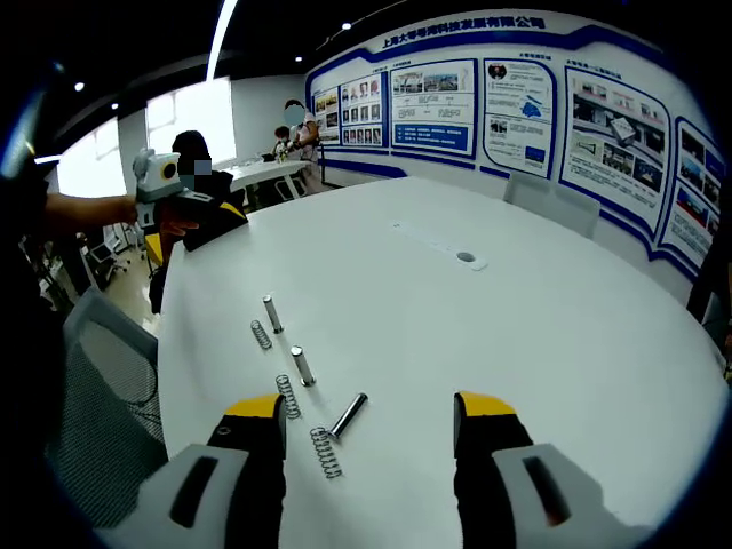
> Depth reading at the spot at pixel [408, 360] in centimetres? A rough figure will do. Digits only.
28
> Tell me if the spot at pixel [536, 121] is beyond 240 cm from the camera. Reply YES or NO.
NO
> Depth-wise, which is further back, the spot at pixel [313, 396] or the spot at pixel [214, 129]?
spot at pixel [214, 129]
